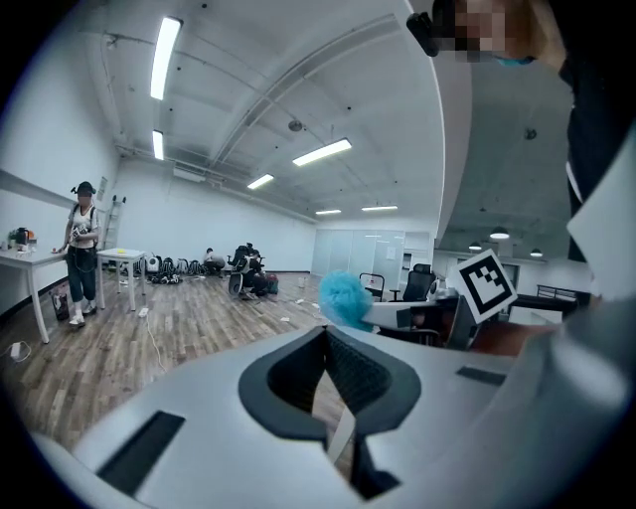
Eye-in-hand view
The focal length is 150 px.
<question>Tell me the distance between the camera and the spot at pixel (326, 137). Give it in meters. Round it.</question>
<answer>2.8</answer>
<question>What's the depth of the spot at pixel (417, 239) in this frame? Give it in meters. Round it.</question>
<answer>5.0</answer>
<question>How far apart are the spot at pixel (319, 192) and the spot at pixel (326, 137) in real space, point to point? Give it in meters. Round it.</question>
<answer>3.1</answer>
<question>What distance is the spot at pixel (230, 333) from the camera at? Give it in meters. Round it.</question>
<answer>1.5</answer>
